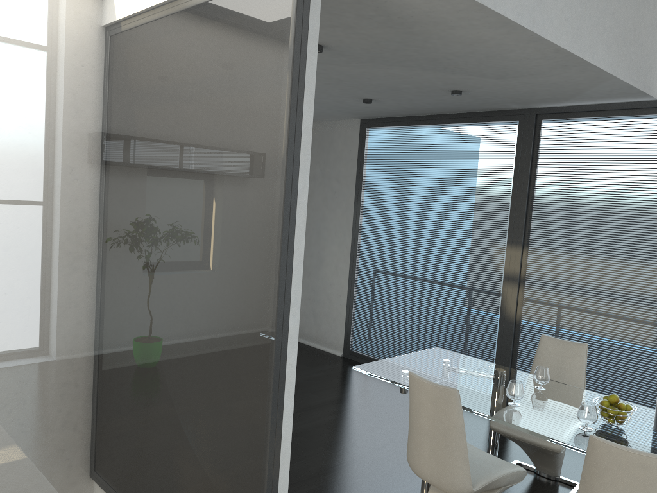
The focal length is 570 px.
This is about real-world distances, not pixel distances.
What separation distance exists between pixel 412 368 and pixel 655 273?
2.03 m

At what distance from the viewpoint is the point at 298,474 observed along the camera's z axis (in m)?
3.73

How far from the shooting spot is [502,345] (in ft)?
16.8

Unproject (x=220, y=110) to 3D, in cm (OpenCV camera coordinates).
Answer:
(-34, -43, 180)

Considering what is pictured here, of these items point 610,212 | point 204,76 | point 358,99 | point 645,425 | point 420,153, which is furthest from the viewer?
point 420,153

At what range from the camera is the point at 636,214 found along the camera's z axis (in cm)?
434

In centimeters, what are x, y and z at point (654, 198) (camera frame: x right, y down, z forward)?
(241, -35, 422)

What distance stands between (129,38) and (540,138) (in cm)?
405

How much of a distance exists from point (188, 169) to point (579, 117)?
3887mm

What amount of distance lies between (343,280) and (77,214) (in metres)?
5.10

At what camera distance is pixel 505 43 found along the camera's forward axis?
9.95 ft

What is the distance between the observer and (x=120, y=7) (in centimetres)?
155

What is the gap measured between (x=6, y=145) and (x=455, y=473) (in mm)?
2380

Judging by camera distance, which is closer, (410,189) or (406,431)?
(406,431)

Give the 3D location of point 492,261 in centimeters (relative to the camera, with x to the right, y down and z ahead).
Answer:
(150, 14, 520)

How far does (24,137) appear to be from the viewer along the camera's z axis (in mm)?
1419

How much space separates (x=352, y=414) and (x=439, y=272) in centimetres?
167

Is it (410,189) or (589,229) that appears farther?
(410,189)

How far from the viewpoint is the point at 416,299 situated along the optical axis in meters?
5.82

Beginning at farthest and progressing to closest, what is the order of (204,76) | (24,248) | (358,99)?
(358,99), (204,76), (24,248)

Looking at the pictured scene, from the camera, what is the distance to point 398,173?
5.95 meters

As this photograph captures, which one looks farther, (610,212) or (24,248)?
(610,212)

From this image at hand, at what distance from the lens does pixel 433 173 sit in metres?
5.65
